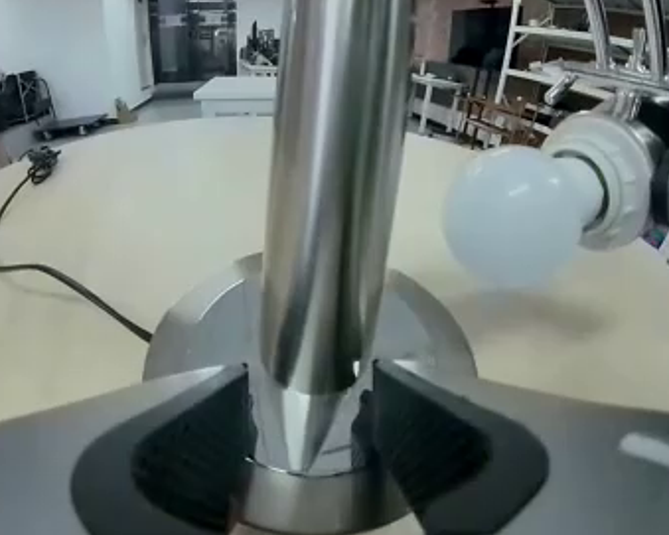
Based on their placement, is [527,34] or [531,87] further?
[531,87]

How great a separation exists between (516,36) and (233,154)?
3.403m

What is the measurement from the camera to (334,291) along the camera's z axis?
0.095m

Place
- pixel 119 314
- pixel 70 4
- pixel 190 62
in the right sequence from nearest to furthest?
pixel 119 314 < pixel 70 4 < pixel 190 62

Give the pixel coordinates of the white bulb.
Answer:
[527,210]

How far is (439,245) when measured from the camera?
0.904 feet

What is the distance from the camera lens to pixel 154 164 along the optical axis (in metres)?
0.370

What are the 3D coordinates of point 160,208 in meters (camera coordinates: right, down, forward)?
(-0.185, -0.059, 0.282)

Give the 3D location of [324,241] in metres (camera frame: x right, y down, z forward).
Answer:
(-0.003, -0.008, 0.087)

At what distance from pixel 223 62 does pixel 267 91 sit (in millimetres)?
5539

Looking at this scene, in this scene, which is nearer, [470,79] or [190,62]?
[470,79]

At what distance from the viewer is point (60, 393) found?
11.9 cm

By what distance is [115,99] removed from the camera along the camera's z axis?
3097mm

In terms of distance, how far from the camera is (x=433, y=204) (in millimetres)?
348

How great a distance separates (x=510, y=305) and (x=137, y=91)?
5886 millimetres

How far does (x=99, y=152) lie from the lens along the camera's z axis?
38.9 centimetres

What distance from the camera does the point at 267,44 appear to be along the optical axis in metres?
2.831

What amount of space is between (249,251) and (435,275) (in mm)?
154
